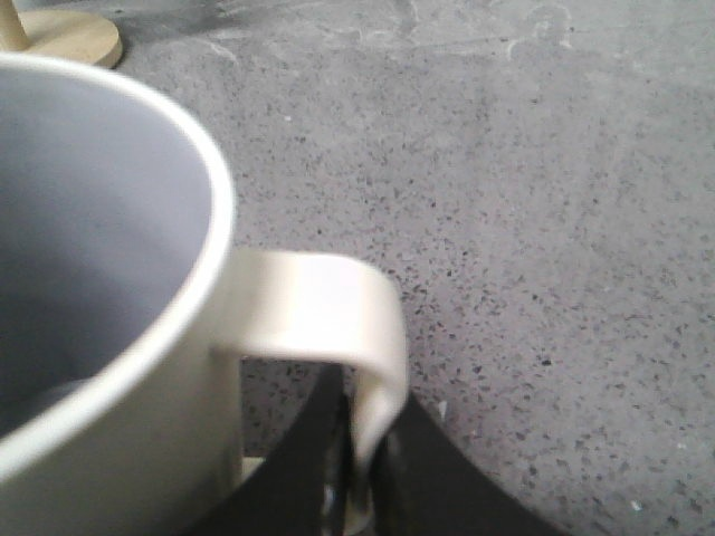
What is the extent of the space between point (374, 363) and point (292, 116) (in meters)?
0.230

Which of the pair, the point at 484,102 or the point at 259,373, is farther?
the point at 484,102

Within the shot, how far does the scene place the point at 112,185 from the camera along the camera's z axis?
0.104 m

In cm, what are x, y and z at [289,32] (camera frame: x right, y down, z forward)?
(-4.3, -14.9, 37.2)

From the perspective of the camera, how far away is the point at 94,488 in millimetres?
61

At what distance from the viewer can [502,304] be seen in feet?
0.596

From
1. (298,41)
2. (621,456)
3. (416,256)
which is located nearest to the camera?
(621,456)

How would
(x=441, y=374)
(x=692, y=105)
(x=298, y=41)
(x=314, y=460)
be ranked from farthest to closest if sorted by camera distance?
(x=298, y=41)
(x=692, y=105)
(x=441, y=374)
(x=314, y=460)

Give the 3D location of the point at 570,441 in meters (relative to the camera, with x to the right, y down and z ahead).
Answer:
(0.057, 0.049, 0.145)

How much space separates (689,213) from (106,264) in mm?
204

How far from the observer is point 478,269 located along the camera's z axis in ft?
0.638

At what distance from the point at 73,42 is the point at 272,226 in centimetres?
22.0

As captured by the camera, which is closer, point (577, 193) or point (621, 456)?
point (621, 456)

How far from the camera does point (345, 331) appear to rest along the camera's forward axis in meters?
0.074

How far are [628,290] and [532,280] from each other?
0.030 meters

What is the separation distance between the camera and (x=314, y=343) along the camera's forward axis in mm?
72

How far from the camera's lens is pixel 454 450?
0.080 metres

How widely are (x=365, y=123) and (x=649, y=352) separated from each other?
0.550 ft

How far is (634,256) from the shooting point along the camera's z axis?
0.196 m

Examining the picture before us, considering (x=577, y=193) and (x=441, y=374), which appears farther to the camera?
(x=577, y=193)

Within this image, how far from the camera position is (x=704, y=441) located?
0.470ft

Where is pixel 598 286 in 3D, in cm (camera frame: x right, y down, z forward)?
(8.2, 1.1, 18.6)

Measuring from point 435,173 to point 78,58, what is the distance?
0.228 meters
